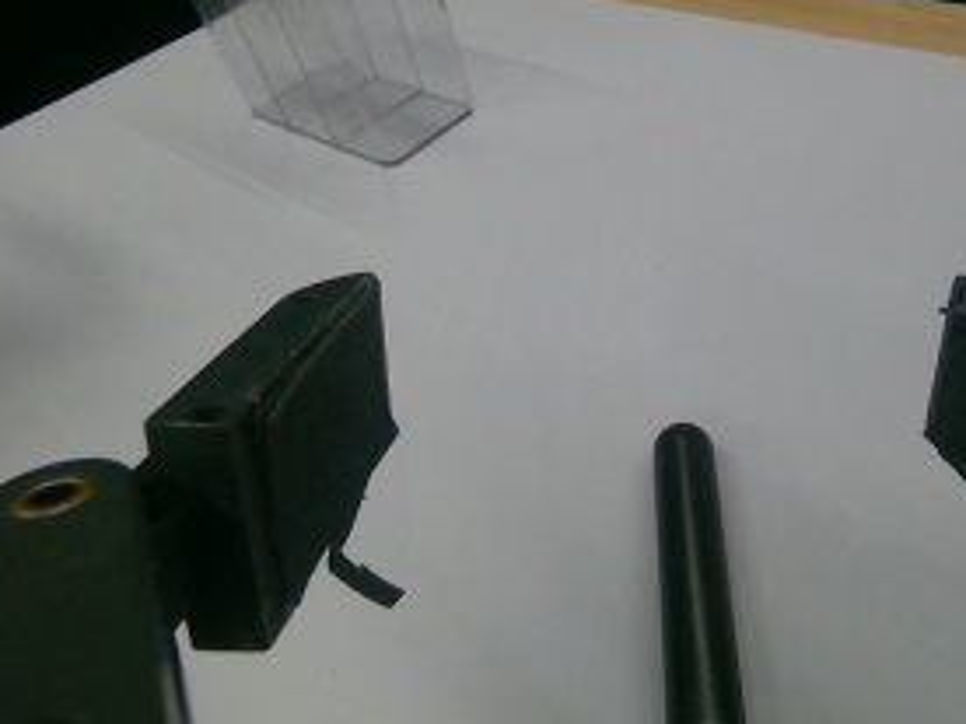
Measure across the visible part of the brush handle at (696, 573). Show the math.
Actual span ≈ 1.5 cm
Edge pixels: (661, 576), (727, 572)
Span in pixels = sqrt((727 - 661)^2 + (576 - 572)^2) = 66 px
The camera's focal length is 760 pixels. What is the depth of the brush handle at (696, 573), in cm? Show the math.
Depth = focal length * actual span / span in pixels = 760 * 1.5 / 66 = 17.3 cm
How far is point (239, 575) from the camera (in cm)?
7.1
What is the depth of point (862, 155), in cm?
30.4
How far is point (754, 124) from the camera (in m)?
0.332
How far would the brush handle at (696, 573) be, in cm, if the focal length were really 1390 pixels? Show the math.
Depth = focal length * actual span / span in pixels = 1390 * 1.5 / 66 = 31.6 cm
